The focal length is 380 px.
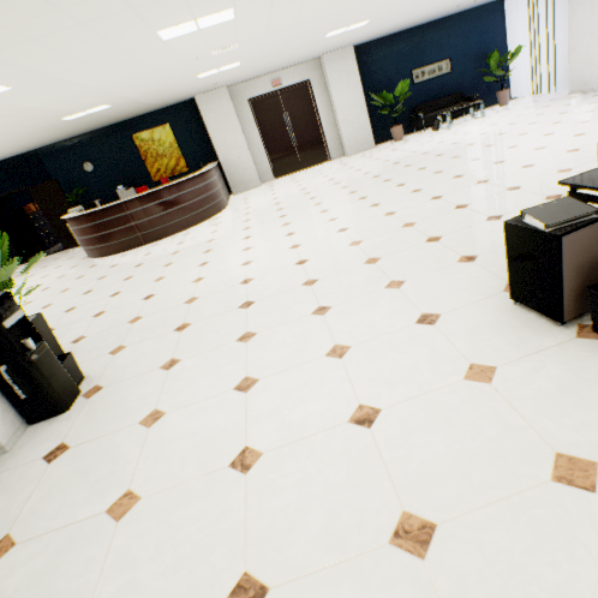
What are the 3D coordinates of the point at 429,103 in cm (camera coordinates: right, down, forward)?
(437, -651, 1250)

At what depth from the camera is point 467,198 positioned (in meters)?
5.18

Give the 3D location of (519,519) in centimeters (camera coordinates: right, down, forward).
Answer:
(90, 90, 151)

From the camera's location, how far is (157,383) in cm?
345

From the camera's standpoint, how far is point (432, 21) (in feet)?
38.6

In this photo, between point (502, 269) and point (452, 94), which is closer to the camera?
point (502, 269)

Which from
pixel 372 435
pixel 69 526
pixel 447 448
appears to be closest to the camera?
pixel 447 448

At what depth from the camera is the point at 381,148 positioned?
1206 centimetres

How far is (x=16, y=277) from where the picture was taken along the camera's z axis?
11.2 m

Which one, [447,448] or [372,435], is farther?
[372,435]

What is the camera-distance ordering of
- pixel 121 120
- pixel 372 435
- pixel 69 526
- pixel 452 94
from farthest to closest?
pixel 452 94, pixel 121 120, pixel 69 526, pixel 372 435

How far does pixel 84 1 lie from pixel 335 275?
3.30 m

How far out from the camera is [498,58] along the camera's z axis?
12.0 meters

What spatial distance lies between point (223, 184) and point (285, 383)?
10584 millimetres

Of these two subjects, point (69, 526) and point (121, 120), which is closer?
point (69, 526)

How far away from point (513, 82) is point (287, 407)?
1502 cm

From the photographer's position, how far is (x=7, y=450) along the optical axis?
3255 mm

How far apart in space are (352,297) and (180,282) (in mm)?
3178

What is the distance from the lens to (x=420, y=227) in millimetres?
4766

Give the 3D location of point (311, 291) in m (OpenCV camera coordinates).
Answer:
(0.15, -0.09, 4.12)

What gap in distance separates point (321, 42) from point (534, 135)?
5408mm

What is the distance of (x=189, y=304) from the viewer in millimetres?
4957

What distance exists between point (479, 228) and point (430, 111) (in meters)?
10.3
